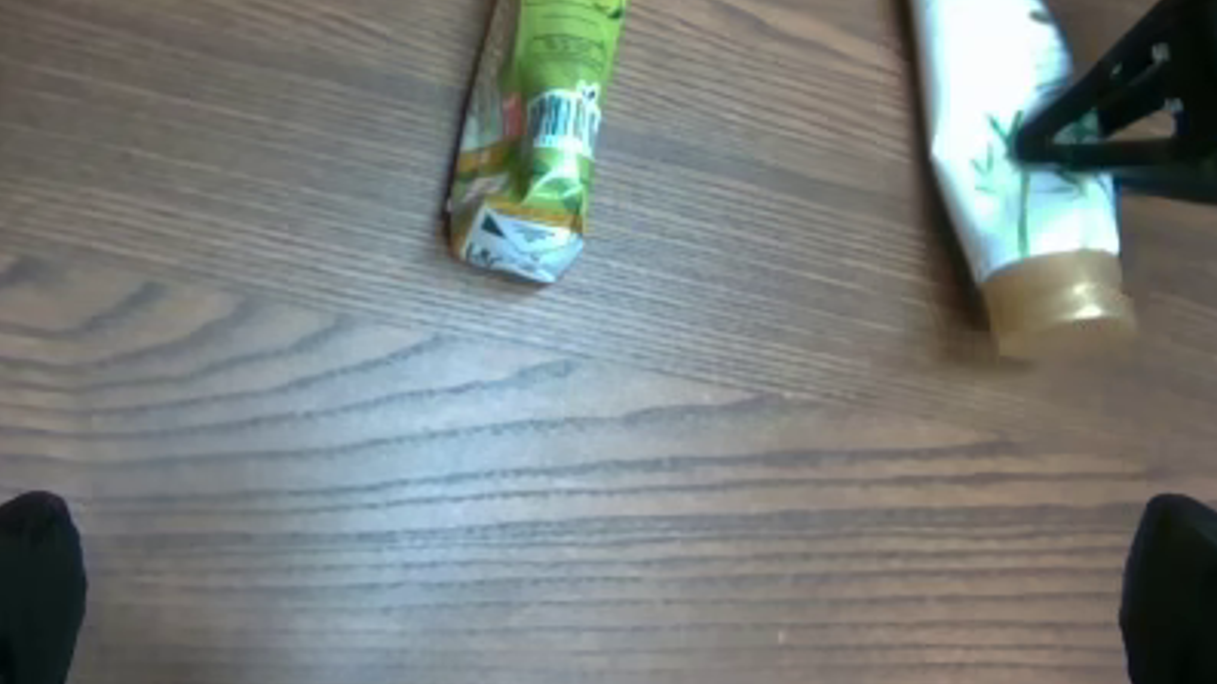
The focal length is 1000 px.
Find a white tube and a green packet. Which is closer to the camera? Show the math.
White tube: pixel (1034, 222), depth ≈ 37.2 cm
Green packet: pixel (525, 167), depth ≈ 30.8 cm
Depths: 30.8 < 37.2
Answer: green packet
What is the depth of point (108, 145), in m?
0.33
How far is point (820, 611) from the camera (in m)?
0.35
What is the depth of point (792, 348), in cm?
37.7
